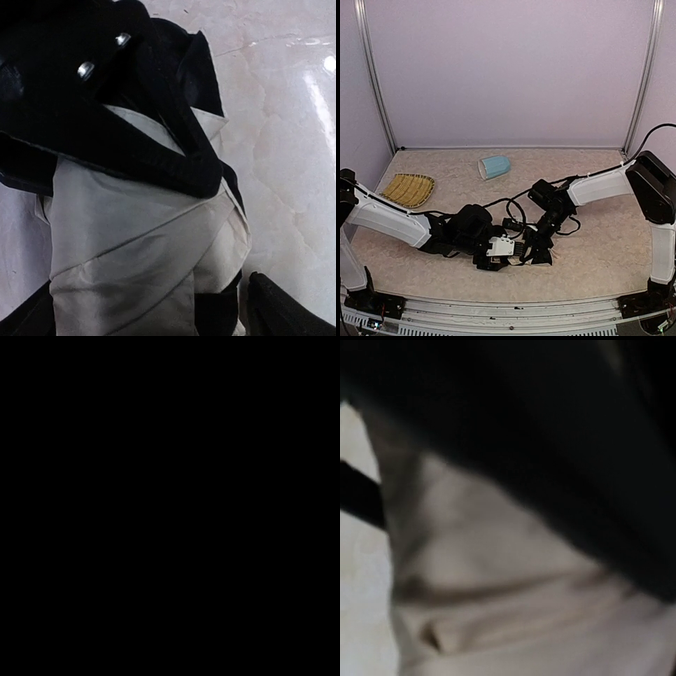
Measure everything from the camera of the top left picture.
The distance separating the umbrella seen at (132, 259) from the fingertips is 29 millimetres.
